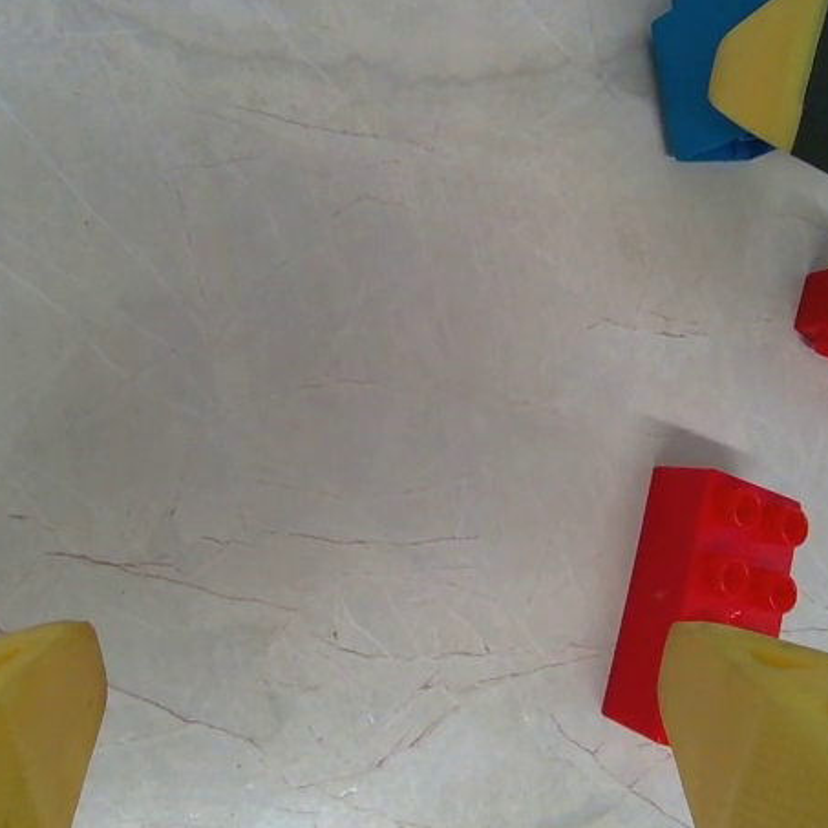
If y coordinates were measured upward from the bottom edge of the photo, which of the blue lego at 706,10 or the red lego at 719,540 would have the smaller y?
the red lego

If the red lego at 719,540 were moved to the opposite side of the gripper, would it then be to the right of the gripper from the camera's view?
no

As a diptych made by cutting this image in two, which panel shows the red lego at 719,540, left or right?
right

